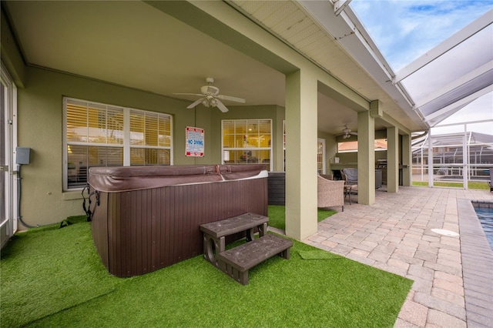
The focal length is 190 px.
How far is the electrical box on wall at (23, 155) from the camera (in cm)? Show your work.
Endpoints: (23, 147), (23, 164)
Actual size ≈ 29.7 cm
Size in pixels = 164 - 147 = 17 px
Distance from the camera = focal length * actual size / size in pixels = 190 * 29.7 / 17 = 331.9 cm
